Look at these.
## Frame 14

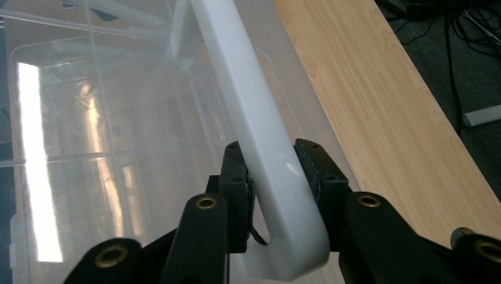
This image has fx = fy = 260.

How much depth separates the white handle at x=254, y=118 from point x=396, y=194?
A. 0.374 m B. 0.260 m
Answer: B.
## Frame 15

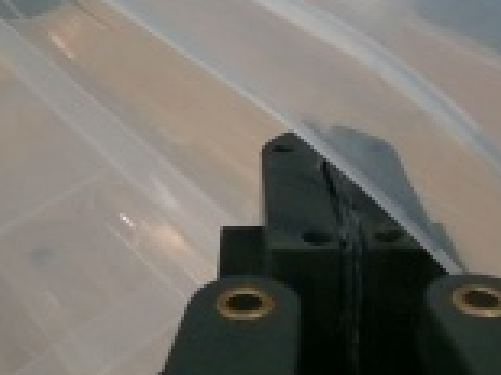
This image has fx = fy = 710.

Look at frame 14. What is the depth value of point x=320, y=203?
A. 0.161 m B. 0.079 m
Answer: B.
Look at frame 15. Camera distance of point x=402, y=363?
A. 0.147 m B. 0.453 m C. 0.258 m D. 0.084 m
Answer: D.
